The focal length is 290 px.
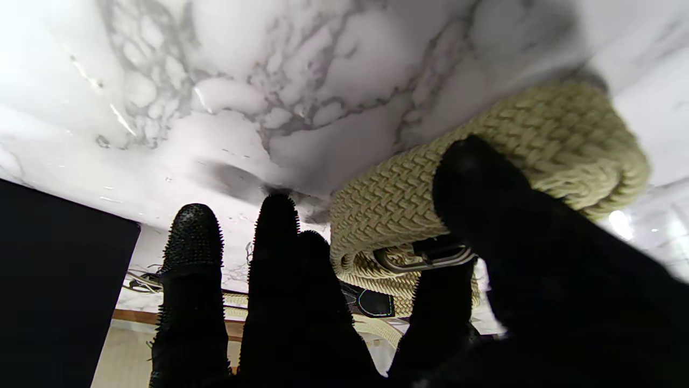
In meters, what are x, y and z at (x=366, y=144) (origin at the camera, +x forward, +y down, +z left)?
(0.115, -0.021, -0.012)

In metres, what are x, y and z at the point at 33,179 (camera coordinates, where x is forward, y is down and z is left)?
(0.132, -0.008, 0.139)

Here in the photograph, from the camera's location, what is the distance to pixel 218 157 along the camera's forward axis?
0.120 m

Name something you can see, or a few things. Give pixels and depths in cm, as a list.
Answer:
- metal buckle (424, 256): 12.0 cm
- box (54, 279): 13.6 cm

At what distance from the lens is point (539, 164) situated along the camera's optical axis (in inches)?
3.18

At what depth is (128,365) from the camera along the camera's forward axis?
0.494 m

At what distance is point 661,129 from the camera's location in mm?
110

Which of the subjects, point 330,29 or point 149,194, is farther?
point 149,194

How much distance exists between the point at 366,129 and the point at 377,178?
21 millimetres

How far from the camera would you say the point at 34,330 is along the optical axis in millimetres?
126

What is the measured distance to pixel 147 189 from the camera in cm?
14.1

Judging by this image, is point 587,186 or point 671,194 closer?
point 587,186

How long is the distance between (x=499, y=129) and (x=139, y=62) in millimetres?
108

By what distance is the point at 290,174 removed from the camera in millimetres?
132

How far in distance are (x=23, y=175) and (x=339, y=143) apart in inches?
5.59

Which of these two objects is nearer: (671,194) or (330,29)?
(330,29)

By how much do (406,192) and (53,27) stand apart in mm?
110

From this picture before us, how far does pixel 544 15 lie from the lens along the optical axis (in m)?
0.073
